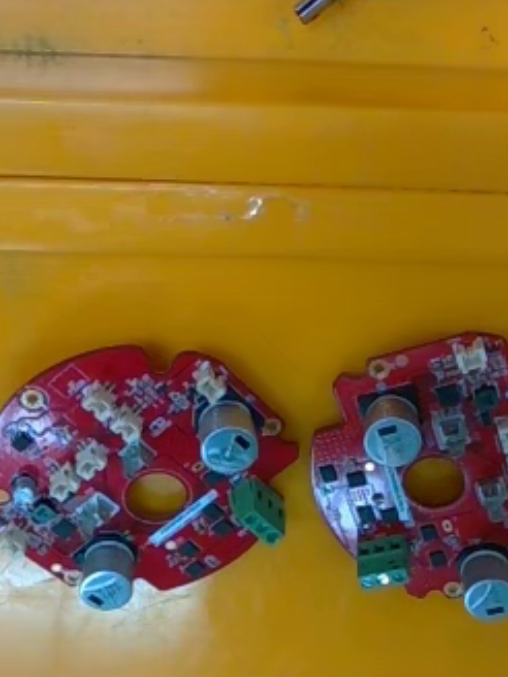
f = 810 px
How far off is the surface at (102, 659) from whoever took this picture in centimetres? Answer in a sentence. The distance from the camera to the surface at (102, 659) is 28.4 cm.
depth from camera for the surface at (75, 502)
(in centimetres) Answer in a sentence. The camera sees the surface at (75, 502) at a depth of 24.6 cm.
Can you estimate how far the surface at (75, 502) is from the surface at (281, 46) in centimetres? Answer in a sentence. The segment joining the surface at (281, 46) and the surface at (75, 502) has a length of 14.4 cm.
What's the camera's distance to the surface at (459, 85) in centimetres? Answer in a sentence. The camera is separated from the surface at (459, 85) by 19.9 cm.
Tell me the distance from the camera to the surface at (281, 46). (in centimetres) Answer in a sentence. The depth of the surface at (281, 46) is 21.0 cm.
